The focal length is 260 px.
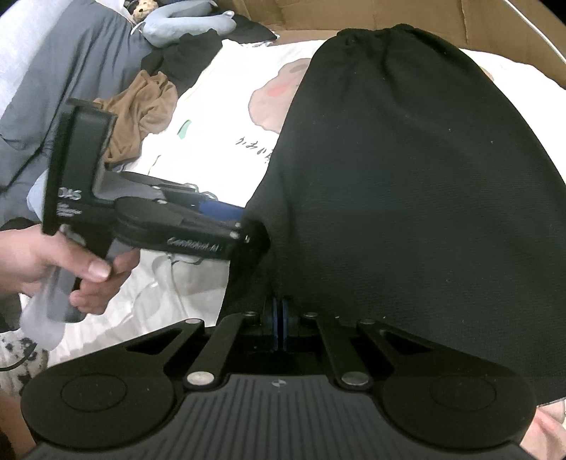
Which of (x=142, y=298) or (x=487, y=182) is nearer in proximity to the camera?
(x=487, y=182)

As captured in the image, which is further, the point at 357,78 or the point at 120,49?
the point at 120,49

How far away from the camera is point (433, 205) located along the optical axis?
195 millimetres

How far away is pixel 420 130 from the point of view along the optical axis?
0.760ft

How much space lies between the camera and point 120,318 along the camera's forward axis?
307mm

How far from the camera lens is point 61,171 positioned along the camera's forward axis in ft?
0.342

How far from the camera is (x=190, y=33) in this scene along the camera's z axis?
1.616ft

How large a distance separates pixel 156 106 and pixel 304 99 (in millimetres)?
369

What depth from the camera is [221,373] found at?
5.7 cm

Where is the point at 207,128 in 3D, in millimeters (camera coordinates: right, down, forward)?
(-128, -196, 422)

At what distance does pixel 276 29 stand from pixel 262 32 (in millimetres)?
82

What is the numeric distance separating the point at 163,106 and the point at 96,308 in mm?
488

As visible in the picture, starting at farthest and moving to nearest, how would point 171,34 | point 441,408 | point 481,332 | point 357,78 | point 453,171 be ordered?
point 171,34, point 357,78, point 453,171, point 481,332, point 441,408

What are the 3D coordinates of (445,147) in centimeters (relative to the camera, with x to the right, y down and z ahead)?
(16.4, -9.2, 21.3)

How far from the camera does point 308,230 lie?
23.1cm

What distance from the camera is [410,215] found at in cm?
20.0

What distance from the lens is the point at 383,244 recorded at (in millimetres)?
200

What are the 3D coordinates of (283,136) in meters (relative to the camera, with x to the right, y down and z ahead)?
(0.003, -0.124, 0.300)

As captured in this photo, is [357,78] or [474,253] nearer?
[474,253]

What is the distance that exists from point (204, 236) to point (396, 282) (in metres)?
0.142

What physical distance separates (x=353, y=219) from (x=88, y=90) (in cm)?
78.0

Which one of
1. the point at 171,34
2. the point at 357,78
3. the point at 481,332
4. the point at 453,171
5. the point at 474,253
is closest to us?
the point at 481,332

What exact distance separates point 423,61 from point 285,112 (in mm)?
214
